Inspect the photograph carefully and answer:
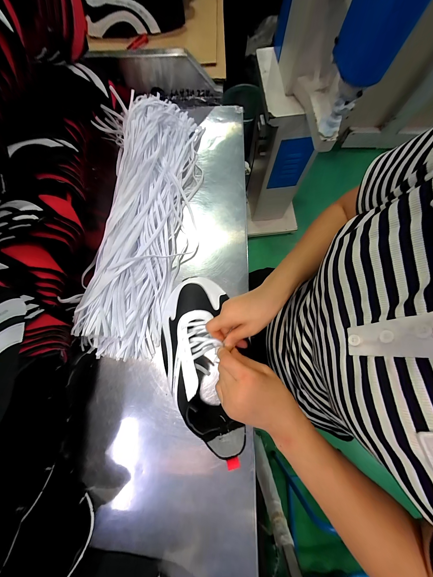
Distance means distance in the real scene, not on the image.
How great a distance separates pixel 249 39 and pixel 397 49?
1064mm

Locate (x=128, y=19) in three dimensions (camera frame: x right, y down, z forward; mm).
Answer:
(-213, -649, 486)

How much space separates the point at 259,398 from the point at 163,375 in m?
0.194

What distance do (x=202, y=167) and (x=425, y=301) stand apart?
0.451m

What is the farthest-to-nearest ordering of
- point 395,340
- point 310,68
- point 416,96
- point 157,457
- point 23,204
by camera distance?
point 416,96 > point 310,68 > point 157,457 > point 23,204 > point 395,340

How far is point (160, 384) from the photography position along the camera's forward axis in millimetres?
362

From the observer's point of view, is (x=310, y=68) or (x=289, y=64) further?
(x=289, y=64)

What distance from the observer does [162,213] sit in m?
0.394

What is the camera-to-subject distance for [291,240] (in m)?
1.250

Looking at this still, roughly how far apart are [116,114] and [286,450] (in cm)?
68.9

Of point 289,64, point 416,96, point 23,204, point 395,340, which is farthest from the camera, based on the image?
point 416,96

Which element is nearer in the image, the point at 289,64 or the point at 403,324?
the point at 403,324

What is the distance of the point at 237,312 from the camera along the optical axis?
0.948ft

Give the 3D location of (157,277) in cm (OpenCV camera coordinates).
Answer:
(-11.4, -2.1, 38.8)

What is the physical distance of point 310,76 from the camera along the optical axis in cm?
57.7

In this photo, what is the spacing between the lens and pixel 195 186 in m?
0.443

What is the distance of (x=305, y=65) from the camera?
1.802ft

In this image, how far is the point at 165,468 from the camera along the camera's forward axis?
0.337 metres

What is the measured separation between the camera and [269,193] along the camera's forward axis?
1116mm

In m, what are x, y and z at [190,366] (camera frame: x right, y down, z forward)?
(-0.038, 0.117, 0.298)

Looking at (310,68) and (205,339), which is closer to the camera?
(205,339)

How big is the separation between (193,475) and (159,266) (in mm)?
371

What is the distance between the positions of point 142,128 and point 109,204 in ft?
0.615
